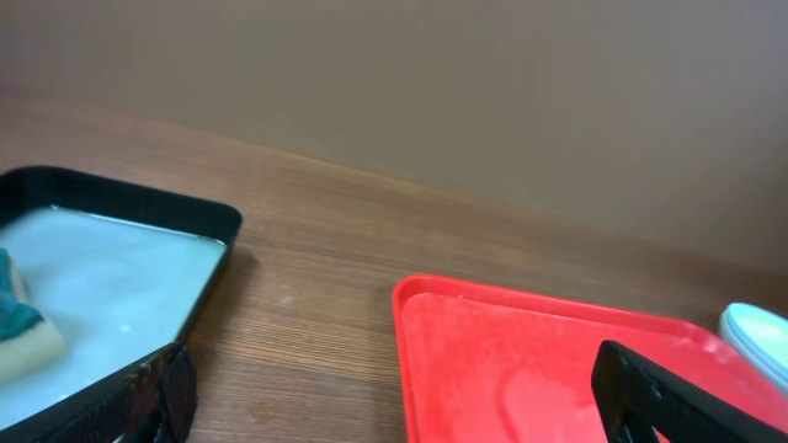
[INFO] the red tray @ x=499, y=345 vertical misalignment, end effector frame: Down 7.5 inches.
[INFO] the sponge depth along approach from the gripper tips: 4.0 inches.
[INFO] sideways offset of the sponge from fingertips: Left 8.1 inches.
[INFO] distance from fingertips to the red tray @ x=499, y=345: 11.8 inches.
